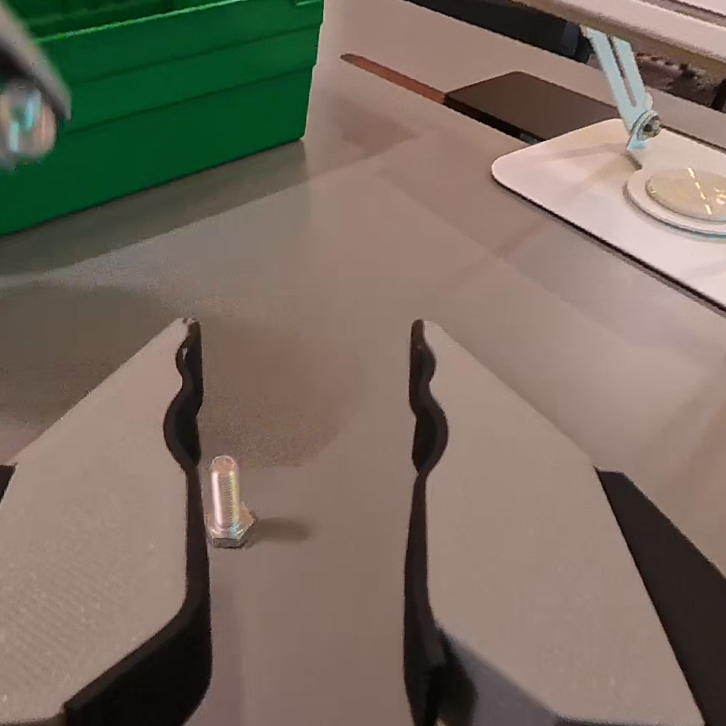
Find the real distance, not the image one, between point [294, 115] and point [300, 195]. I need it in cm. Digits only.
=> 7.7
I want to know how far point [318, 146] is from point [245, 295]. I need it in cm. Digits only.
=> 18.5
What distance is point [300, 195] from the camera at in cm? Digits only.
=> 43.8
Please report the distance between the lens and point [148, 702]. I need it in cm. Digits only.
=> 6.6
Tell me which of point [245, 295] and point [318, 146] sits nearer to the lens.
=> point [245, 295]
Tell me the depth offset from point [176, 49] to point [294, 115]. I need it in cm. Digits only.
=> 9.6
How far does the camera sit from point [314, 381] in cm? Digits only.
=> 31.2
